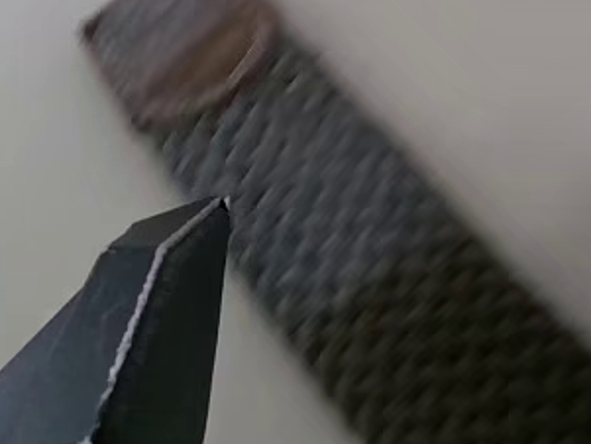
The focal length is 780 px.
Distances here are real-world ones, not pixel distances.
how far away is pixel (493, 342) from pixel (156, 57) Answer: 8.1 centimetres
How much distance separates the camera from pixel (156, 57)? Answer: 13.8 centimetres
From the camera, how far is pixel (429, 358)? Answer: 9.1 centimetres
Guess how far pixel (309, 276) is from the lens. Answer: 11.0 centimetres
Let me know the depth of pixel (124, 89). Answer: 13.9 centimetres
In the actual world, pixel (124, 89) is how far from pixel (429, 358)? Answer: 7.7 centimetres
